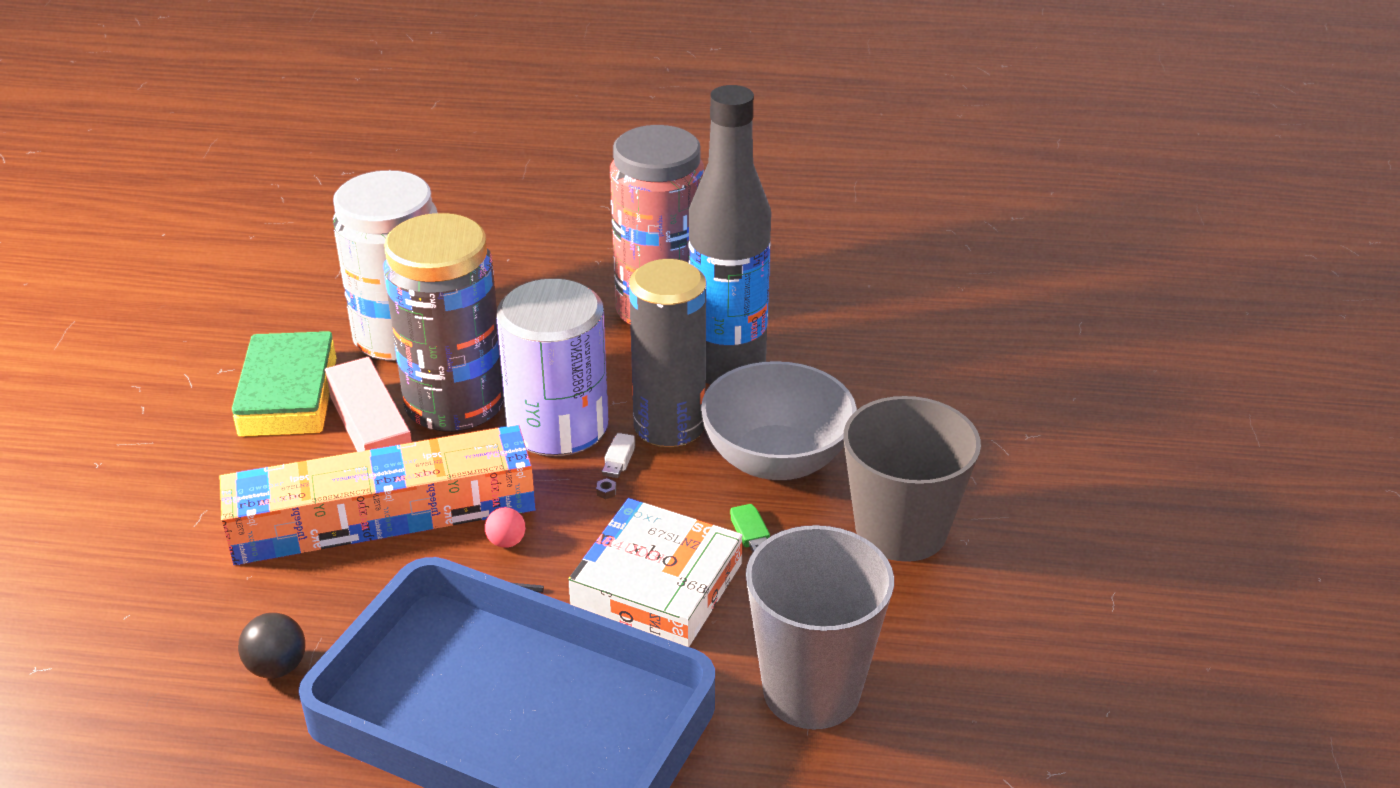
the tray at [505, 689] camera depth: 92.6 centimetres
the can at [554, 365] depth from viewpoint: 104.8 centimetres
sensor-to-bowl at [777, 418] distance: 112.5 centimetres
the surface at [499, 133] camera range: 148.6 centimetres
the surface at [441, 282] compared to the surface at [1249, 200], nearer: the surface at [441, 282]
the jar at [651, 200] camera depth: 114.4 centimetres
